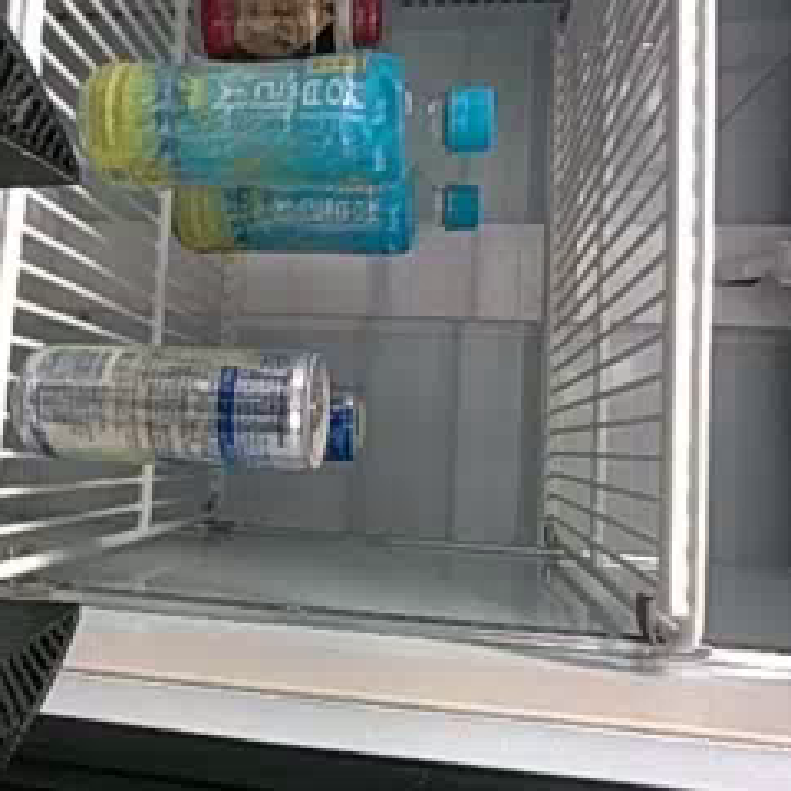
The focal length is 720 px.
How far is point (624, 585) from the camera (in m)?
0.38
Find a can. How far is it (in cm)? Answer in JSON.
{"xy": [133, 403], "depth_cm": 30.6}
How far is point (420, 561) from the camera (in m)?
0.50
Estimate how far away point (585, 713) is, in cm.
21.4
